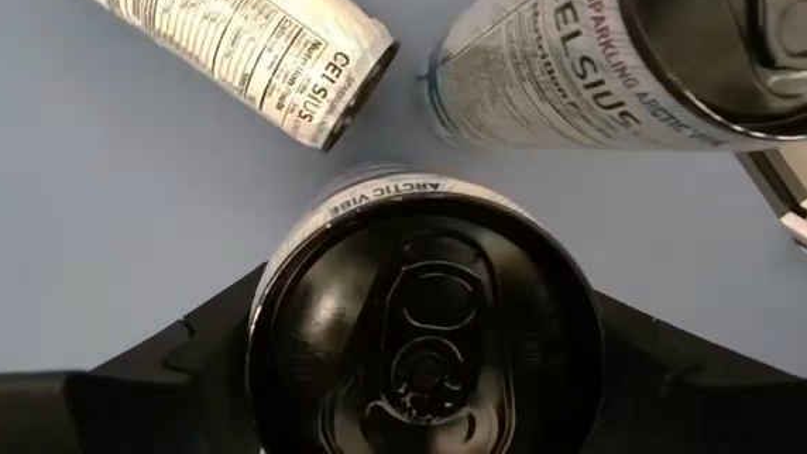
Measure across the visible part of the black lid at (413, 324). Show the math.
True size ≈ 5.6 cm
Endpoints: (254, 324), (598, 324)
Apparent size = 598 - 254 = 344 px
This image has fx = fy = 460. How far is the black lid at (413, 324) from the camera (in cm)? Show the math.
Depth = focal length * true size / apparent size = 460 * 5.6 / 344 = 7.5 cm
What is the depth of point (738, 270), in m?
0.230
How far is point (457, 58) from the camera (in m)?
0.134
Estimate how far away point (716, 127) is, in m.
0.067
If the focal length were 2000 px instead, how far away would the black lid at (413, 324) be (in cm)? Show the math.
Depth = focal length * true size / apparent size = 2000 * 5.6 / 344 = 32.6 cm
